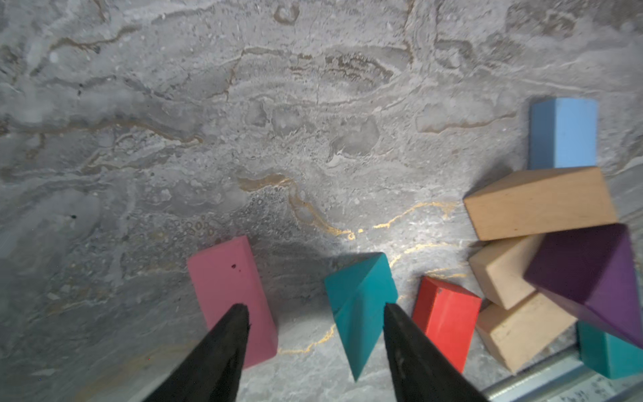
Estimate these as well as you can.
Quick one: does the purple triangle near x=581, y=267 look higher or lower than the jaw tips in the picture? Higher
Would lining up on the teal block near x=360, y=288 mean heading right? Yes
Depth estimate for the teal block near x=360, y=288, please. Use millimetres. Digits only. 112
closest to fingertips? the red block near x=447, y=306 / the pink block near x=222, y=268 pink block
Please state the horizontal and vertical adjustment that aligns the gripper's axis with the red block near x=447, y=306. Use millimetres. 74 to the right; 25 down
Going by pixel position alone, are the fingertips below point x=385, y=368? No
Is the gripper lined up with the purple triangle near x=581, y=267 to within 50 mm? No
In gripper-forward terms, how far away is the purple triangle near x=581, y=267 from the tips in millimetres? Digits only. 20
